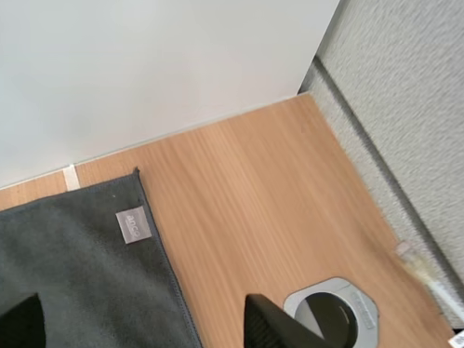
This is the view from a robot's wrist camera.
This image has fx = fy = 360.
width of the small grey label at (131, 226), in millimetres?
~24 millimetres
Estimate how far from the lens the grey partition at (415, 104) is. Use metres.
~0.279 metres
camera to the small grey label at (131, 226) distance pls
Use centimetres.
~33.2 centimetres
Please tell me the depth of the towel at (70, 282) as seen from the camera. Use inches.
~12.4 inches
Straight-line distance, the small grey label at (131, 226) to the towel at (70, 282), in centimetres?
~7.3 centimetres
